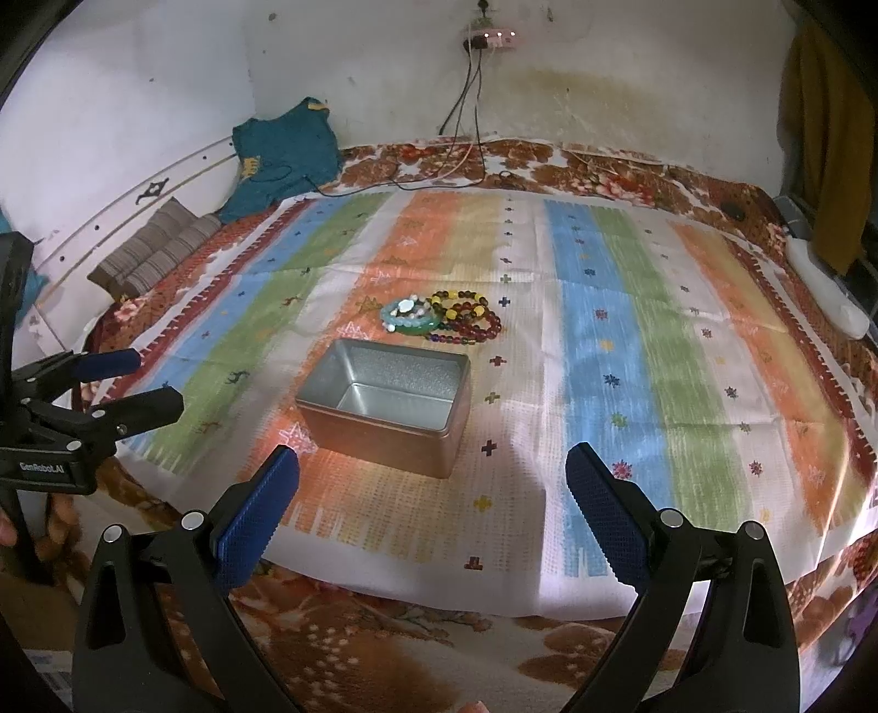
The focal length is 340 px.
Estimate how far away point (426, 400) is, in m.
0.355
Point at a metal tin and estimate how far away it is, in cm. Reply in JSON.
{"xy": [388, 405], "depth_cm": 35.4}
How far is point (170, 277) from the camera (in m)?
0.622
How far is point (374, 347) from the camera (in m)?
0.334
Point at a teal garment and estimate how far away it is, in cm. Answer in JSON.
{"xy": [288, 154], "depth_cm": 92.2}
